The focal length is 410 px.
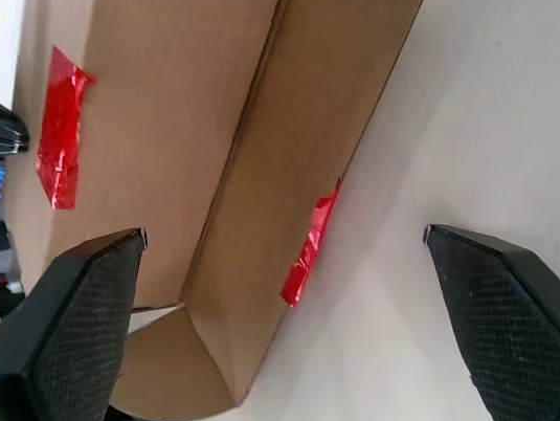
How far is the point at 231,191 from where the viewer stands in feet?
0.498

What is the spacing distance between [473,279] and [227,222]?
94 mm

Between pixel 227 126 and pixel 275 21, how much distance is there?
3.8 cm

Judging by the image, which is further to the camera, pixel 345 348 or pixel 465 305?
pixel 345 348

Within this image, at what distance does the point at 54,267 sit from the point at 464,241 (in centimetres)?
7.9

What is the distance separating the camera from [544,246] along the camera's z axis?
0.303ft

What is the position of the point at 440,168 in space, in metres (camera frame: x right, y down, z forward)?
(0.042, -0.011, 0.108)

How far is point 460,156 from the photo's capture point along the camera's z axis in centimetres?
10.4

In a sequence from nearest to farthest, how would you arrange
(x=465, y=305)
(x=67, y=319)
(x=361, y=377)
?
1. (x=67, y=319)
2. (x=465, y=305)
3. (x=361, y=377)

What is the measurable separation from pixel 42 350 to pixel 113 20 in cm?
8.3

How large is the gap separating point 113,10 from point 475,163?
9.8cm

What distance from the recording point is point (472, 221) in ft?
0.334

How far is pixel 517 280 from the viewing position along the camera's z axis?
2.71 inches

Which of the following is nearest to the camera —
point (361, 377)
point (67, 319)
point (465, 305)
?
point (67, 319)

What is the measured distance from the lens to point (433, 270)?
10.7 centimetres

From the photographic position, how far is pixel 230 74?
13.6cm

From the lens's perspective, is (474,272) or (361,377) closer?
(474,272)

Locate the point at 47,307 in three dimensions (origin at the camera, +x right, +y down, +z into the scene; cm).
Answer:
(-3.5, 1.4, 6.0)

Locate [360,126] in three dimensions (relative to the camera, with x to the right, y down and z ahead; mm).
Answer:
(22, -23, 111)

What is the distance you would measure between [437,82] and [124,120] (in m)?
0.088

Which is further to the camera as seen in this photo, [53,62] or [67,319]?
[53,62]

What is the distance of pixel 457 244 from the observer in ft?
0.286

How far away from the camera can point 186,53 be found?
4.86 inches
